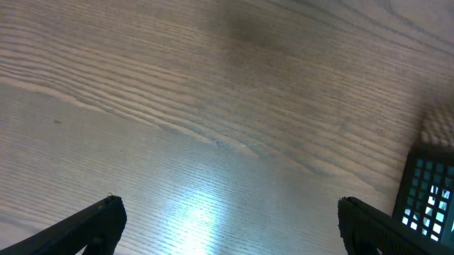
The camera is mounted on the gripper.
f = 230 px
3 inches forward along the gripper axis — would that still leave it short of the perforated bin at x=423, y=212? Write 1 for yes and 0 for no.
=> 1
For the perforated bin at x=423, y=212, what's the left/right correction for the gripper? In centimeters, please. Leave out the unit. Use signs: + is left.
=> -23.4
